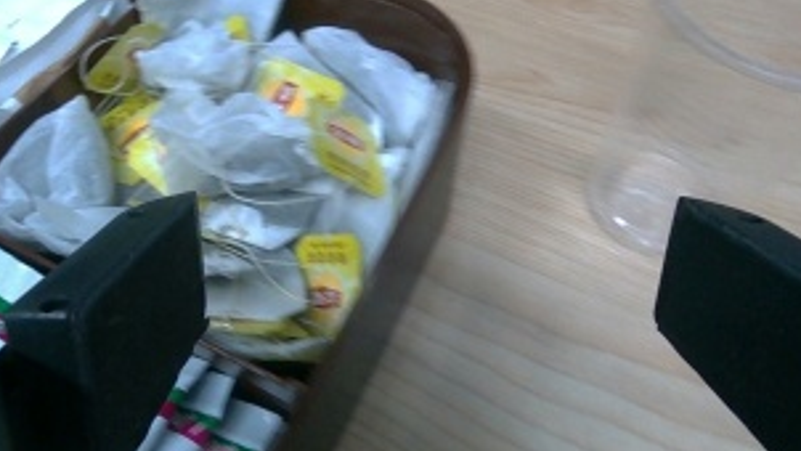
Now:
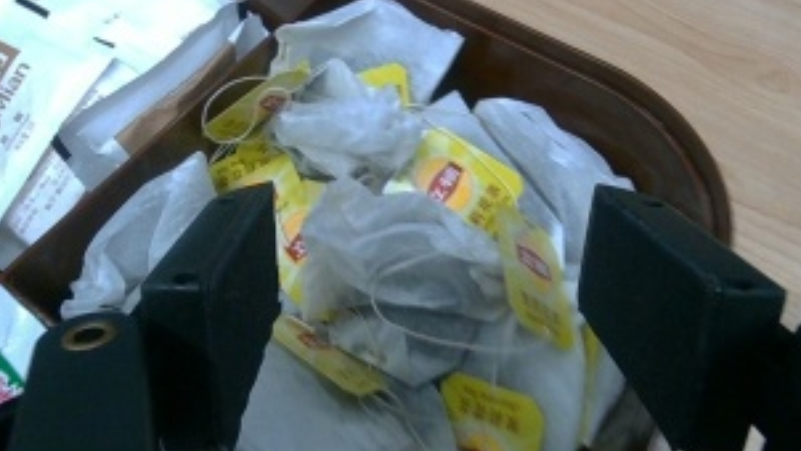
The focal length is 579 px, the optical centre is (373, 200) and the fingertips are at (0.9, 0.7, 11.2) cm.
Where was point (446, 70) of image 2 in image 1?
[276, 13]
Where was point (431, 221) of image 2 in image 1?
[256, 112]
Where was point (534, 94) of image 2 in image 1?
[352, 24]
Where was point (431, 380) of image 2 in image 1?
[284, 244]
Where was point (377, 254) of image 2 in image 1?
[219, 143]
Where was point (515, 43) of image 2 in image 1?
out of view
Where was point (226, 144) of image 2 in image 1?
[110, 96]
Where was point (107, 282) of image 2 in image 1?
[13, 197]
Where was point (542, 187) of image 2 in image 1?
[360, 89]
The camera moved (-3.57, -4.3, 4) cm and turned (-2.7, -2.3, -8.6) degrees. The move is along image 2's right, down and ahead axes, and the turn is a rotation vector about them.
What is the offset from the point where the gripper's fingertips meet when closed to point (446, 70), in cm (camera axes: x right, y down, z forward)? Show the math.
Same point in image 1: (276, 13)
Lens distortion: small
Corrected for the turn = (276, 13) rotated by (2.7, 2.3, 8.6) degrees = (330, -27)
Disparity in x = 330 - 446 = -116 px
Pixels from centre = 330 - 373 = -43 px
Depth = (focal length * move right - pixels from centre * move ahead) / disparity = (579 * (-3.57) - (-43) * 4) / (-116) = (-2067.03 - (-172)) / (-116) = -1895.03 / (-116) = 16.3 cm
Right of the camera = (x - centre x) * depth / focal length = (446 - 373) * 16.3 / 579 = 2.1 cm
Down from the camera = (y - centre y) * depth / focal length = (70 - 200) * 16.3 / 579 = -3.7 cm
From the fingertips = (right, down, depth) - fingertips = (2.1, -3.7, 16.3) - (0.9, 0.7, 11.2) = (1.2, -4.4, 5.1) cm
Between the fingers? no
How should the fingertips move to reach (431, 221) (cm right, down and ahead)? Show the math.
Same point in image 1: (256, 112)
Lens distortion: small
Corrected for the turn = (256, 112) rotated by (2.7, 2.3, 8.6) degrees = (295, 70)
Disparity in y = 70 - 221 = -151 px
Pixels from centre = 70 - 200 = -130 px
Depth = (focal length * move down - pixels from centre * move ahead) / disparity = (579 * (-4.3) - (-130) * 4) / (-151) = (-2489.7 - (-520)) / (-151) = -1969.7 / (-151) = 13.0 cm
Right of the camera = (x - centre x) * depth / focal length = (431 - 373) * 13.0 / 579 = 1.3 cm
Down from the camera = (y - centre y) * depth / focal length = (221 - 200) * 13.0 / 579 = 0.5 cm
From the fingertips = (right, down, depth) - fingertips = (1.3, 0.5, 13.0) - (0.9, 0.7, 11.2) = (0.4, -0.2, 1.8) cm
Between the fingers? no
